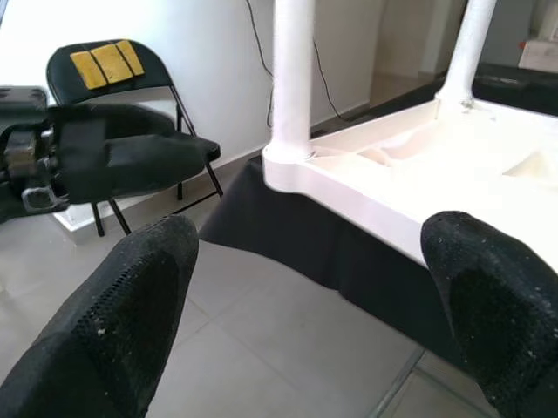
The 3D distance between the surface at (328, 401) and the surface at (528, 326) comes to 90.8 centimeters.
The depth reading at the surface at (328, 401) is 84.5 centimeters.
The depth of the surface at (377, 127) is 40.6 centimeters.
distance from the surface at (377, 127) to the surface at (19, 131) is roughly 34.1 centimeters
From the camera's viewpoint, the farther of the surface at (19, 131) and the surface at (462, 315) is the surface at (19, 131).
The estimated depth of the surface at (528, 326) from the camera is 6.1 centimeters.
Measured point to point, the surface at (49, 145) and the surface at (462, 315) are 18.7 centimeters apart.
